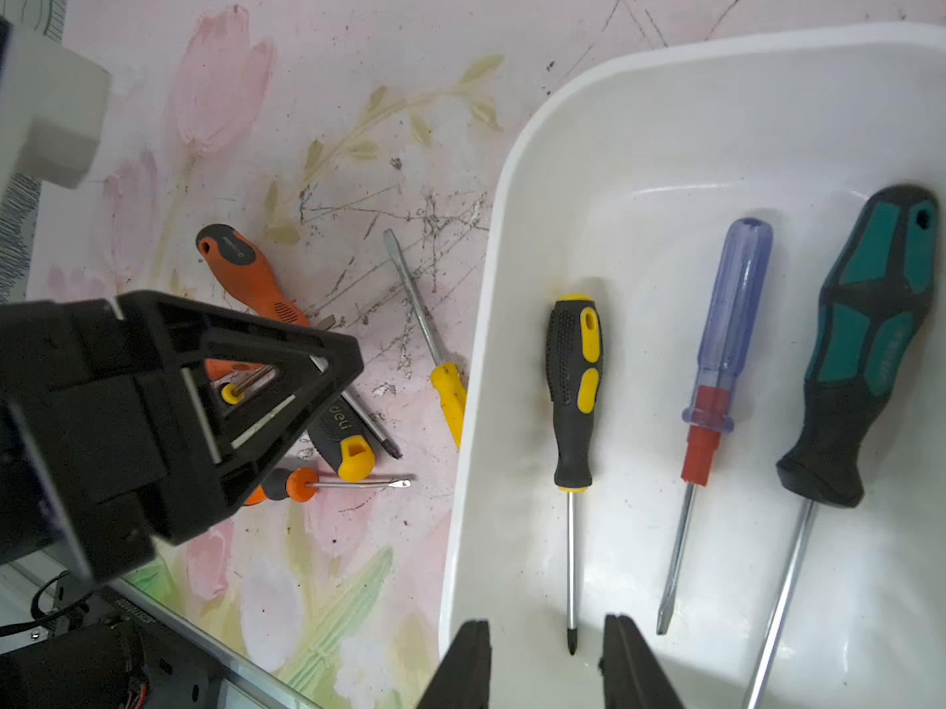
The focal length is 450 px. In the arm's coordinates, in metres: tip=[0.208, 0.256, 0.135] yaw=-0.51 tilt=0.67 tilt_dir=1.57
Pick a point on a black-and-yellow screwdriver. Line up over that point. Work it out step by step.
Black-and-yellow screwdriver: pixel (574, 393)
Where the gripper would land: (638, 533)
Error right in the image ≈ -0.023 m
Error up in the image ≈ 0.060 m
Image right, in the arm's axes = (cos(yaw), sin(yaw)) = (cos(-0.51), sin(-0.51)) = (0.873, -0.488)
Image up, in the arm's axes = (-sin(yaw), cos(yaw)) = (0.488, 0.873)
Move = error right × image right + error up × image up = -0.023 × (0.873, -0.488) + 0.060 × (0.488, 0.873) = (0.009, 0.064) m
Goal = tip + move = (0.208, 0.256) + (0.009, 0.064) = (0.217, 0.320) m
Length of the move = √(0.009² + 0.064²) = 0.065 m
Lined up before moving (within 0.02 m)? 0.065 ≥ 0.02, so no
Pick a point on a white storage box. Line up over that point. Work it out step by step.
White storage box: pixel (496, 289)
Where the gripper would land: (638, 533)
Error right in the image ≈ -0.042 m
Error up in the image ≈ 0.093 m
Image right, in the arm's axes = (cos(yaw), sin(yaw)) = (cos(-0.51), sin(-0.51)) = (0.873, -0.488)
Image up, in the arm's axes = (-sin(yaw), cos(yaw)) = (0.488, 0.873)
Move = error right × image right + error up × image up = -0.042 × (0.873, -0.488) + 0.093 × (0.488, 0.873) = (0.009, 0.102) m
Goal = tip + move = (0.208, 0.256) + (0.009, 0.102) = (0.217, 0.358) m
Length of the move = √(0.009² + 0.102²) = 0.102 m
Lined up before moving (within 0.02 m)? 0.102 ≥ 0.02, so no
